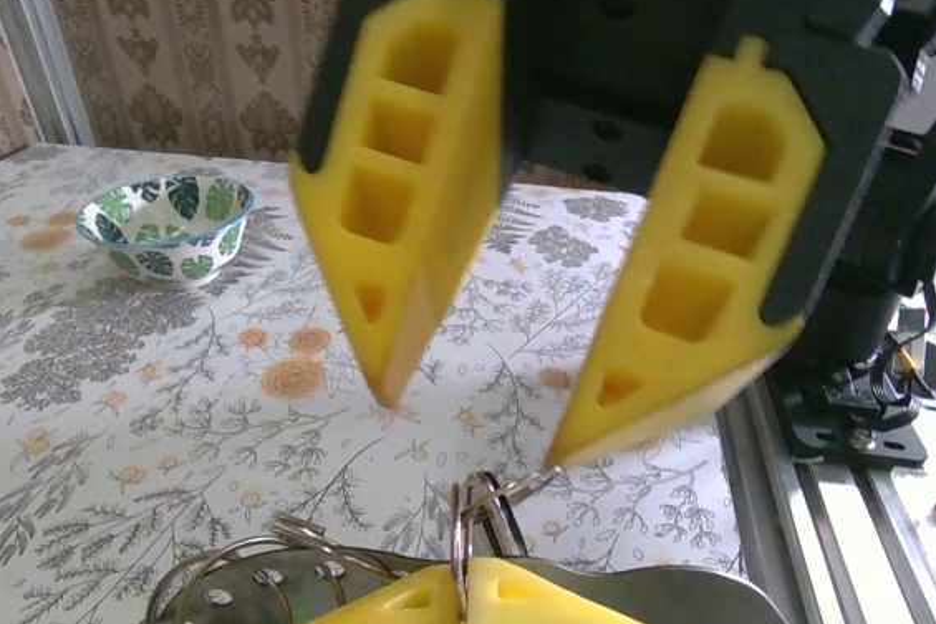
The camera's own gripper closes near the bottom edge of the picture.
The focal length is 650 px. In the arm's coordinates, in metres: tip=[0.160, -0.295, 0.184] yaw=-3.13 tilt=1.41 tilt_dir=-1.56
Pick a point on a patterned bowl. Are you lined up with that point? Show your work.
Patterned bowl: at (173, 250)
Going straight down, the gripper lands: below the picture
Gap right in the picture ≈ -0.194 m
Gap up in the picture ≈ 0.338 m
Picture right, in the arm's axes = (cos(yaw), sin(yaw)) = (cos(-3.13), sin(-3.13)) = (-1.000, -0.012)
Picture up, in the arm's axes = (-sin(yaw), cos(yaw)) = (0.012, -1.000)
Move = gap right × picture right + gap up × picture up = -0.194 × (-1.000, -0.012) + 0.338 × (0.012, -1.000) = (0.198, -0.336) m
Target = tip + move = (0.160, -0.295) + (0.198, -0.336) = (0.358, -0.631) m
Distance to move = √(0.198² + (-0.336)²) = 0.390 m
Lined up (within 0.02 m)? 0.390 ≥ 0.02, so no
